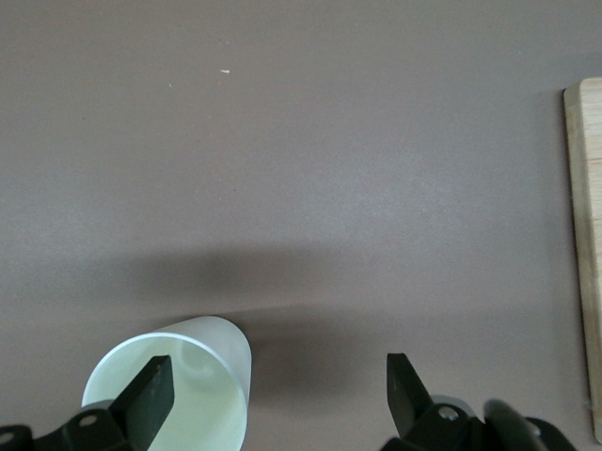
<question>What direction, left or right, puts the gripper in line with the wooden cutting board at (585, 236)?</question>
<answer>Right.</answer>
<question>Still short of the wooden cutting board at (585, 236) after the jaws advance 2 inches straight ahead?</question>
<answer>Yes.</answer>
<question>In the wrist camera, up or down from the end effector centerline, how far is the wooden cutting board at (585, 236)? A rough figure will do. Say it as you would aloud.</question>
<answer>Up two inches.</answer>
